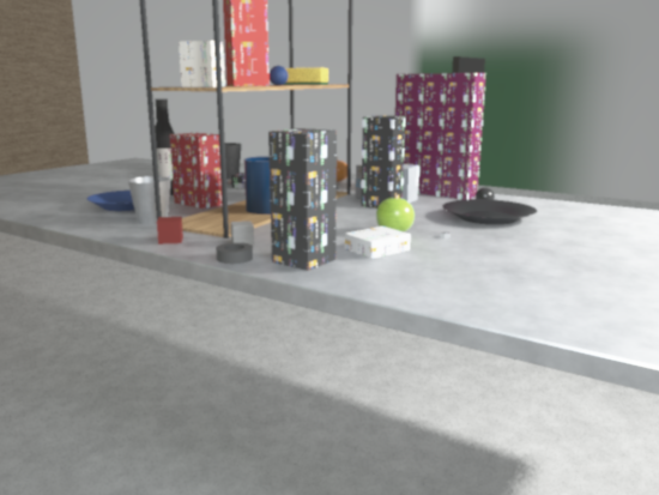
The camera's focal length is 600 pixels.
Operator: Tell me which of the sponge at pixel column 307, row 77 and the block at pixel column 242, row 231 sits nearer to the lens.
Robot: block
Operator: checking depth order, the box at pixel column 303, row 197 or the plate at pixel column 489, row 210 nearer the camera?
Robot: box
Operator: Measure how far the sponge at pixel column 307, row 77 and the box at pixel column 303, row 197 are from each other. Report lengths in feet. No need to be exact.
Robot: 2
